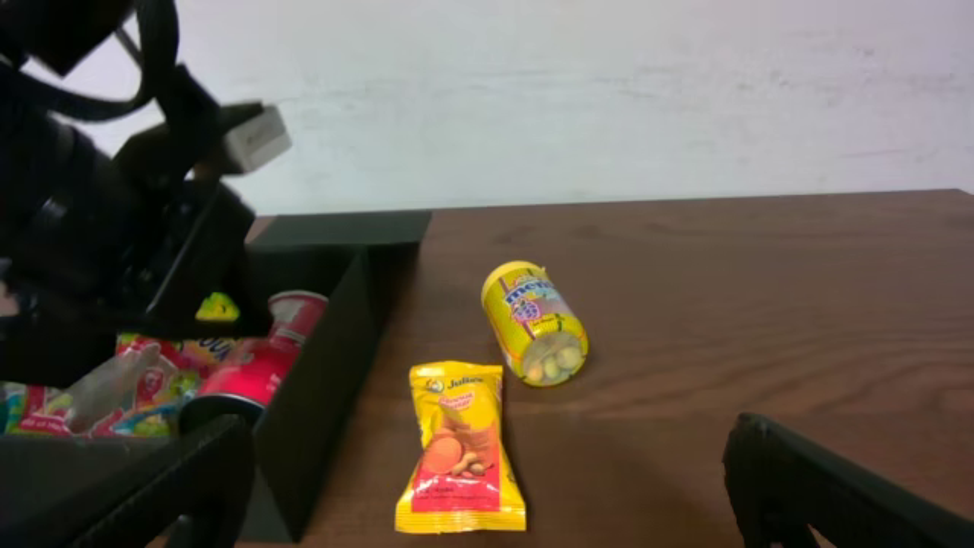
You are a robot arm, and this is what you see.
Measured across, the yellow canister comes to 5.1 centimetres.
The longest side of the yellow canister is approximately 9.3 centimetres.
Between the small red cylindrical can and the yellow canister, the one more in the foreground is the small red cylindrical can.
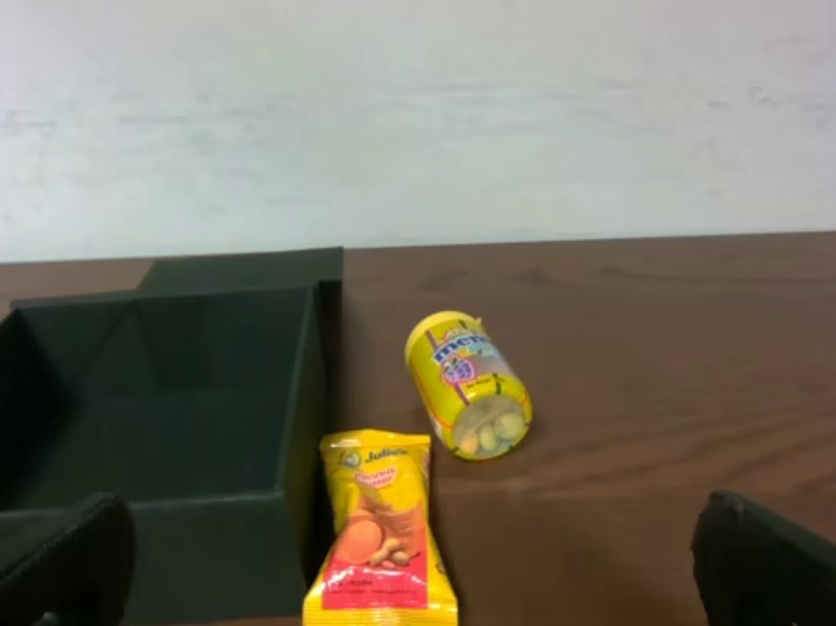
Between the yellow canister and the yellow peanut-butter packet, the one more in the foreground is the yellow peanut-butter packet.
